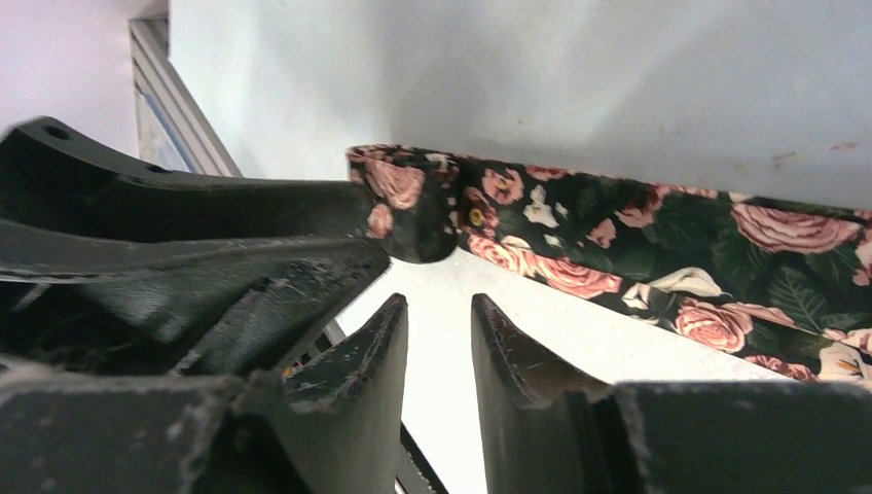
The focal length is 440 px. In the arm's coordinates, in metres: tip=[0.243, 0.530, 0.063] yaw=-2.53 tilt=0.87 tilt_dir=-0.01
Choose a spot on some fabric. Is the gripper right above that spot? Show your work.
Fabric: at (736, 270)
Going straight down, the gripper lands at: (513, 259)
Error right in the picture ≈ 0.074 m
Error up in the picture ≈ 0.024 m (measured in the arm's xy plane; from this camera angle, the point appears below the landing spot)
Picture right, in the arm's axes = (cos(yaw), sin(yaw)) = (cos(-2.53), sin(-2.53)) = (-0.819, -0.574)
Picture up, in the arm's axes = (-sin(yaw), cos(yaw)) = (0.574, -0.819)
Move = error right × picture right + error up × picture up = 0.074 × (-0.819, -0.574) + 0.024 × (0.574, -0.819) = (-0.047, -0.062) m
Target = tip + move = (0.243, 0.530) + (-0.047, -0.062) = (0.196, 0.468) m
Distance to move = √((-0.047)² + (-0.062)²) = 0.078 m
Lined up (within 0.02 m)? 0.078 ≥ 0.02, so no
